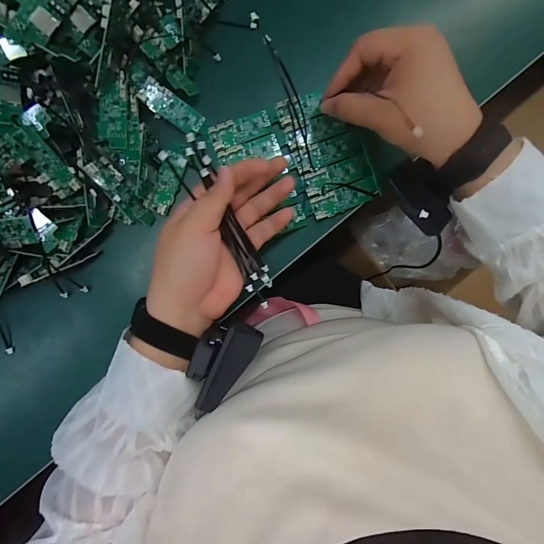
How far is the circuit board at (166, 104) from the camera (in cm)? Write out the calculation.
Edge pixels: (139, 85), (200, 130)
True span: about 7.1 cm
Apparent span = sqrt((200 - 139)^2 + (130 - 85)^2) = 76 px
Focal length: about 340 px
Depth = focal length * true span / apparent span = 340 * 7.1 / 76 = 31.8 cm
